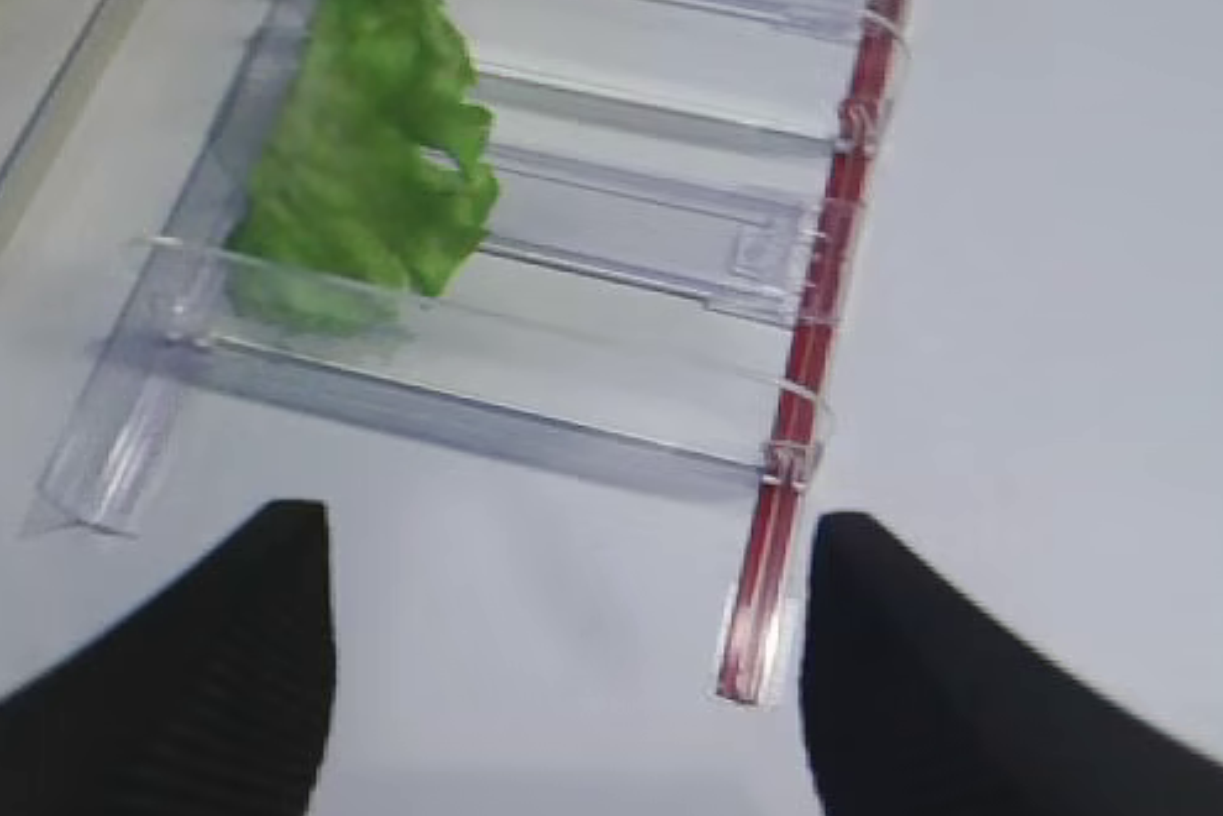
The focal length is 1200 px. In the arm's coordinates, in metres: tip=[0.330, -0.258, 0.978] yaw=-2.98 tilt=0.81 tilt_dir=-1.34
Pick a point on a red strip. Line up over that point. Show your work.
Red strip: at (828, 263)
Going straight down, the gripper lands at: (633, 739)
Error right in the picture ≈ 0.056 m
Error up in the picture ≈ 0.127 m
Picture right, in the arm's axes = (cos(yaw), sin(yaw)) = (cos(-2.98), sin(-2.98)) = (-0.987, -0.161)
Picture up, in the arm's axes = (-sin(yaw), cos(yaw)) = (0.161, -0.987)
Move = error right × picture right + error up × picture up = 0.056 × (-0.987, -0.161) + 0.127 × (0.161, -0.987) = (-0.035, -0.134) m
New position = tip + move = (0.330, -0.258) + (-0.035, -0.134) = (0.295, -0.392) m
Length of the move = √((-0.035)² + (-0.134)²) = 0.138 m
Lined up to begin with (within 0.02 m)? 0.138 ≥ 0.02, so no
